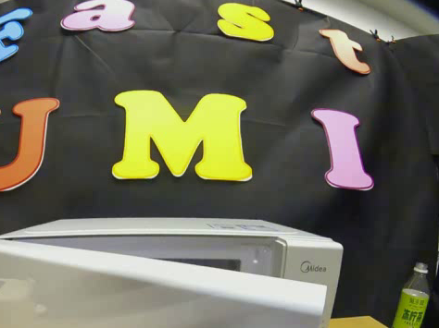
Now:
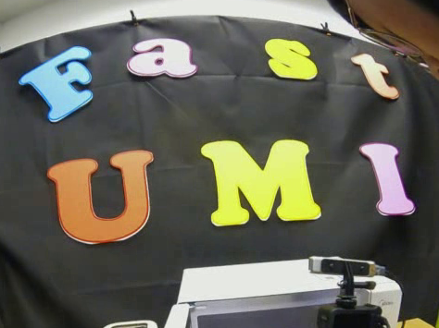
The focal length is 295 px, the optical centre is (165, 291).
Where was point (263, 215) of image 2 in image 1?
[177, 170]
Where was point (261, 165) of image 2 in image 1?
[184, 117]
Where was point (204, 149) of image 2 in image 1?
[118, 97]
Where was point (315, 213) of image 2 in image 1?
[244, 175]
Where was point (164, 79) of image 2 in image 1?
[95, 33]
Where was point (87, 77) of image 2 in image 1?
[19, 33]
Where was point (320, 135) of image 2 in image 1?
[265, 95]
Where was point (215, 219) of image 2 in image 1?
[117, 170]
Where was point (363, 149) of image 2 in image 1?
[315, 113]
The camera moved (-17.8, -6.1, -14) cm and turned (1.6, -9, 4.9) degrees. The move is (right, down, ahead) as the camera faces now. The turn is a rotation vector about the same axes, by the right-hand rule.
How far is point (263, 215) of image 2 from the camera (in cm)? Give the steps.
Same point in image 1: (177, 170)
Lens distortion: too large to triangulate
Depth by eye ~ 78.2 cm
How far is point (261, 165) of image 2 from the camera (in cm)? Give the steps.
Same point in image 1: (184, 117)
Lens distortion: too large to triangulate
Depth by eye ~ 74.8 cm
